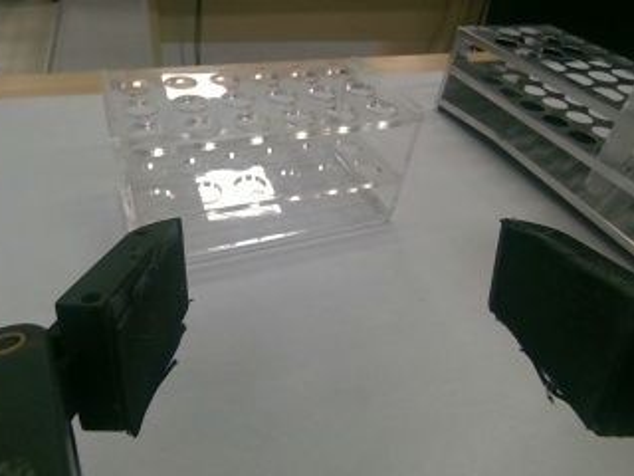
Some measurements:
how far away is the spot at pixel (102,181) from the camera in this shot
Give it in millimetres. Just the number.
267
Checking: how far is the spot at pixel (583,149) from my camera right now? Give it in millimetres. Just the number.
285
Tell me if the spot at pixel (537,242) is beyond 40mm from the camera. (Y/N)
Y.
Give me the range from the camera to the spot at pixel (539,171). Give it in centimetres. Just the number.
31.3
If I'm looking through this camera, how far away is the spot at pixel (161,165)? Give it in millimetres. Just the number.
188
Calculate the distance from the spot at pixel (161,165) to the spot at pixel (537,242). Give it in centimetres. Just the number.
15.9
